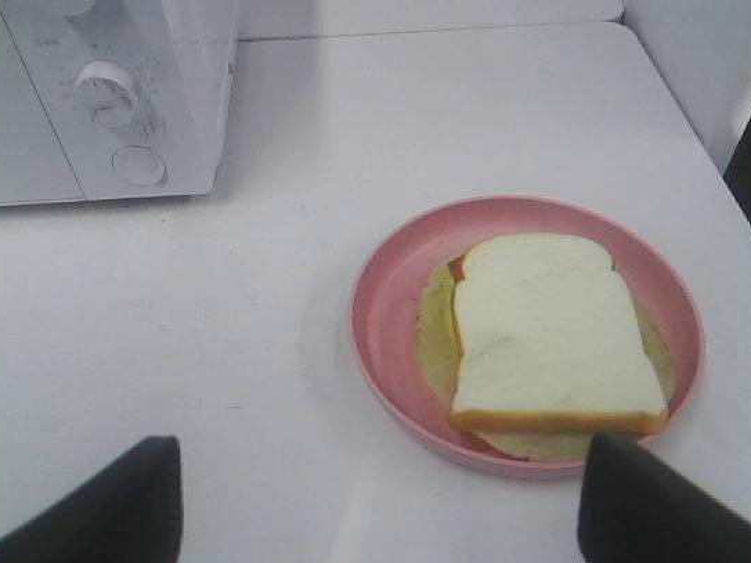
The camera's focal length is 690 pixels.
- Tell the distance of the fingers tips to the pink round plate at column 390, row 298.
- 328 mm.
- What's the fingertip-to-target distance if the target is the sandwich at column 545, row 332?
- 277 mm.
